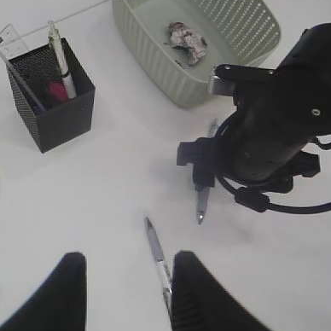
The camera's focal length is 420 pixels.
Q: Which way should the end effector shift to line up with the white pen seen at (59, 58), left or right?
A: left
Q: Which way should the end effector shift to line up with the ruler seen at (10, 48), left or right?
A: left
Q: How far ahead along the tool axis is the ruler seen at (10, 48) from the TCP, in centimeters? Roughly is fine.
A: 35 centimeters
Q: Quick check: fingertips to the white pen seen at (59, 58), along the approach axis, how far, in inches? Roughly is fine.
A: 15 inches
